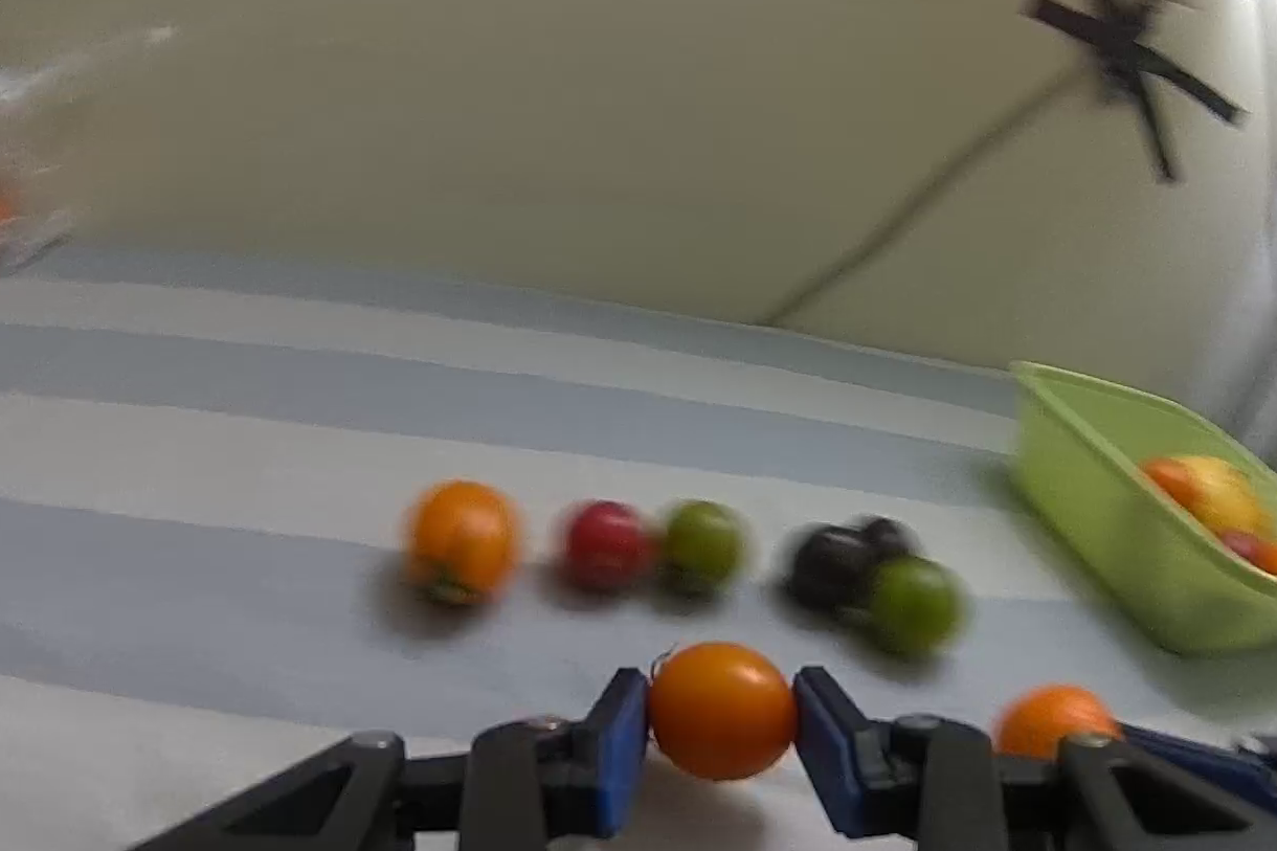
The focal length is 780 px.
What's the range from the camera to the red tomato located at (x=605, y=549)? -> Approximately 20.0 centimeters.
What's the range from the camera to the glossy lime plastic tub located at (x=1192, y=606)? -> Approximately 25.9 centimeters.
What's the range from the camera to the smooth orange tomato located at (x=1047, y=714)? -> Approximately 15.6 centimeters.
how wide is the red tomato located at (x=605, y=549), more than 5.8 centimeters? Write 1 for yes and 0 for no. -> 0
